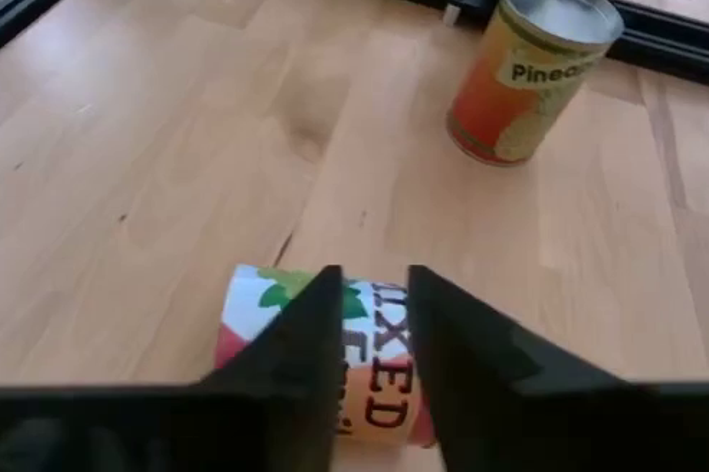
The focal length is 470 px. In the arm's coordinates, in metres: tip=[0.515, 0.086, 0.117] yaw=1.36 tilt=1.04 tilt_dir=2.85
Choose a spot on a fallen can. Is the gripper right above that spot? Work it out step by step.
Fallen can: at (386, 363)
Spot straight below the gripper: (324, 428)
Error right in the picture ≈ 0.014 m
Error up in the picture ≈ 0.006 m
Picture right, in the arm's axes = (cos(yaw), sin(yaw)) = (cos(1.36), sin(1.36)) = (0.209, 0.978)
Picture up, in the arm's axes = (-sin(yaw), cos(yaw)) = (-0.978, 0.209)
Move = error right · picture right + error up · picture up = 0.014 · (0.209, 0.978) + 0.006 · (-0.978, 0.209) = (-0.003, 0.015) m
New position = tip + move = (0.515, 0.086) + (-0.003, 0.015) = (0.512, 0.101) m
Length of the move = √((-0.003)² + 0.015²) = 0.015 m
Lined up (within 0.02 m)? 0.015 < 0.02, so yes
